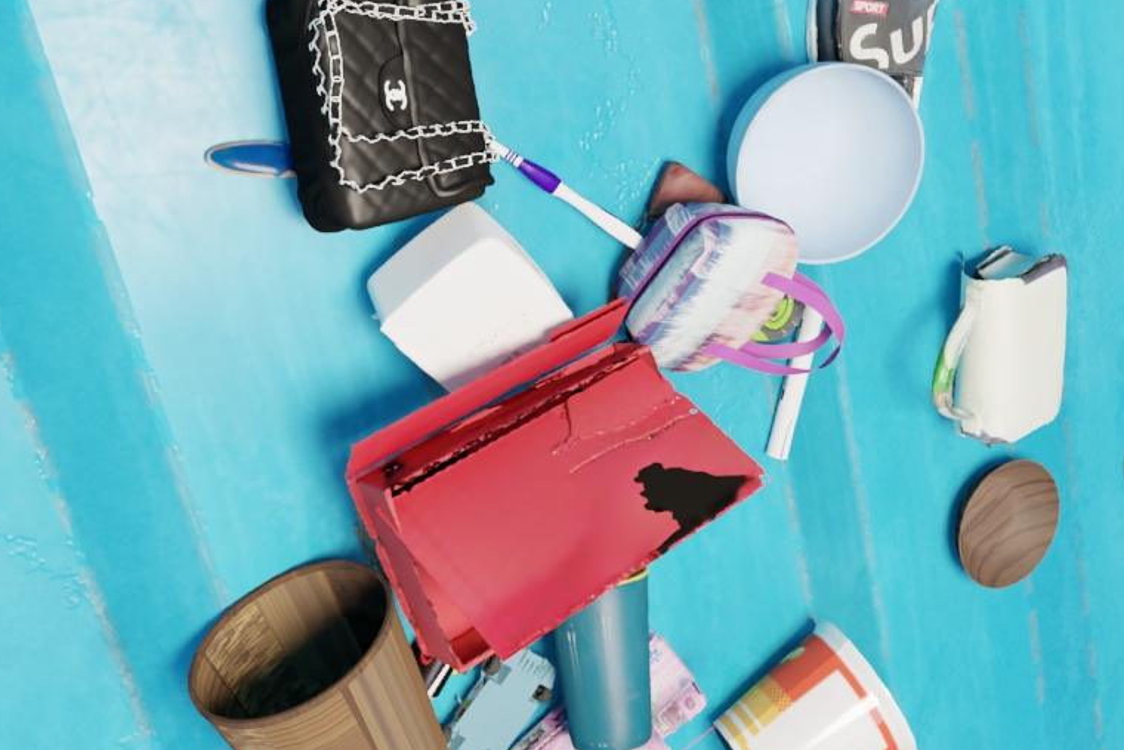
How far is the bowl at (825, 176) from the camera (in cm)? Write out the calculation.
Opposite edges: (822, 62), (822, 265)
Physical span: about 14.9 cm
Span in the image = 265 - 62 = 203 px
Focal length: about 1360 px
Distance from the camera = focal length * physical span / span in the image = 1360 * 14.9 / 203 = 99.8 cm
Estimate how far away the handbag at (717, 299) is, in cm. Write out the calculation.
Opposite edges: (625, 327), (845, 327)
Physical span: about 15.8 cm
Span in the image = 845 - 625 = 220 px
Distance from the camera = focal length * physical span / span in the image = 1360 * 15.8 / 220 = 97.7 cm
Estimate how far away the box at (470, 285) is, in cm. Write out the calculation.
Opposite edges: (410, 239), (511, 360)
Physical span: about 10.3 cm
Span in the image = sqrt((511 - 410)^2 + (360 - 239)^2) = 158 px
Distance from the camera = focal length * physical span / span in the image = 1360 * 10.3 / 158 = 88.7 cm
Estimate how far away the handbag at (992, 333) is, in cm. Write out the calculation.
Opposite edges: (1014, 250), (986, 444)
Physical span: about 16.1 cm
Span in the image = sqrt((1014 - 986)^2 + (444 - 250)^2) = 196 px
Distance from the camera = focal length * physical span / span in the image = 1360 * 16.1 / 196 = 111.7 cm
